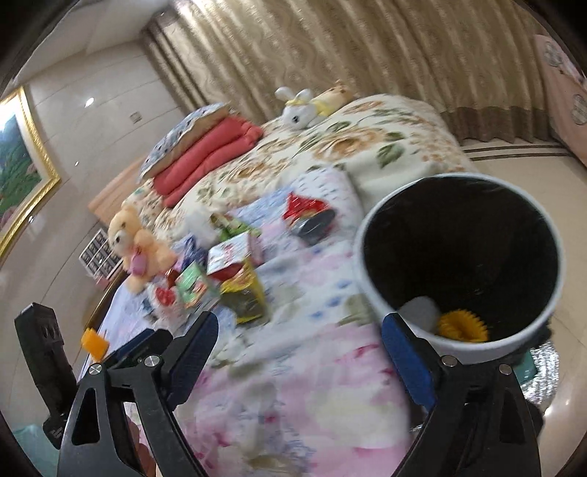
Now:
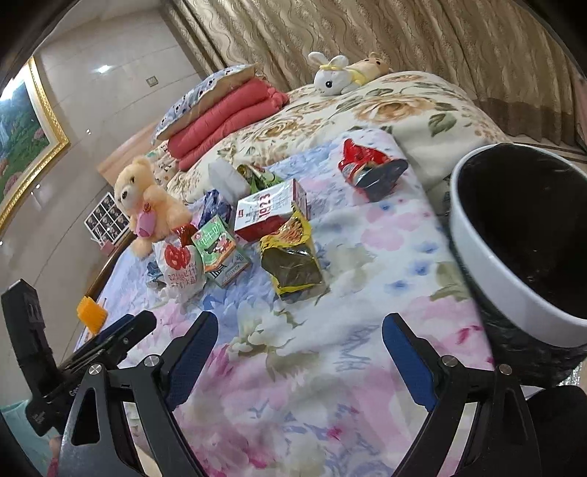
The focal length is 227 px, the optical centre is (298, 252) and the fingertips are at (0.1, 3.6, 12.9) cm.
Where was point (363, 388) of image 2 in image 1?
[288, 388]
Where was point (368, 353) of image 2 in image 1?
[293, 363]
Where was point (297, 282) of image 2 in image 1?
[251, 314]
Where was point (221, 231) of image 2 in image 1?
[197, 275]
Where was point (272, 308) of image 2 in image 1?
[234, 333]
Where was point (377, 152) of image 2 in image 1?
[316, 201]
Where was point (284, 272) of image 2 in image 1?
[243, 306]
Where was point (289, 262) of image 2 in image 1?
[246, 299]
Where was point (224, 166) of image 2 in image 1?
[199, 216]
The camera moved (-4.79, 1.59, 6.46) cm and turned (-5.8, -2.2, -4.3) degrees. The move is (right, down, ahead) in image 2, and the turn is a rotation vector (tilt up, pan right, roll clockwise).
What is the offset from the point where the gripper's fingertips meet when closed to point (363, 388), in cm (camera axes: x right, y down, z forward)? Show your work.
In image 1: (288, 388)
Lens distortion: too large to triangulate
Estimated depth ~ 11.1 cm
Right of the camera ~ 3.8 cm
Down from the camera ~ 8.0 cm
Offset = (right, down, depth) - fingertips = (3.8, 8.0, 11.1) - (0.1, 3.6, 12.9) = (3.7, 4.4, -1.8) cm
Would closing now pinch that exact spot? no
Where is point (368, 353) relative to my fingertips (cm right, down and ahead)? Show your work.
In image 1: (293, 363)
Lens distortion: too large to triangulate
Estimated depth ~ 12.4 cm
Right of the camera ~ 4.3 cm
Down from the camera ~ 6.2 cm
Offset = (right, down, depth) - fingertips = (4.3, 6.2, 12.4) - (0.1, 3.6, 12.9) = (4.2, 2.6, -0.5) cm
Would closing now pinch that exact spot? no
